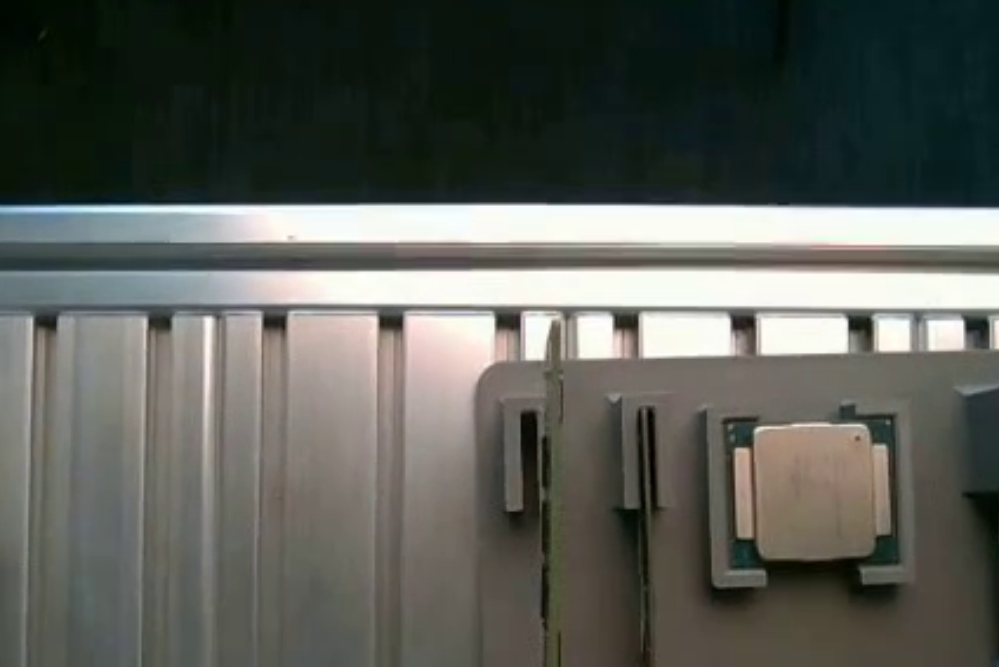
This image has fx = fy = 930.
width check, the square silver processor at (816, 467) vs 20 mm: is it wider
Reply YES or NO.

YES

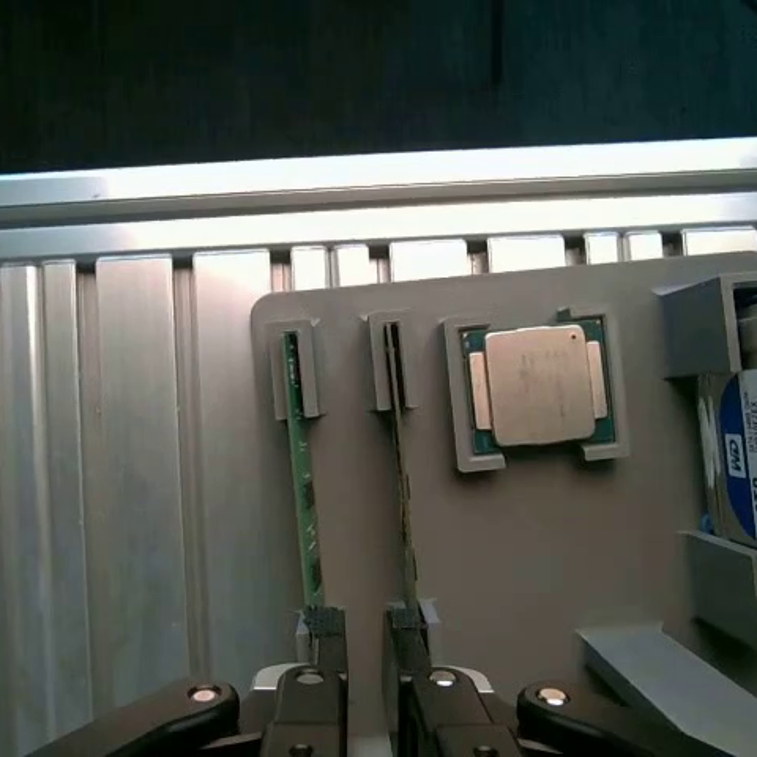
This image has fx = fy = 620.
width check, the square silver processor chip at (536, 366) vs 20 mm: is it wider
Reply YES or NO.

YES

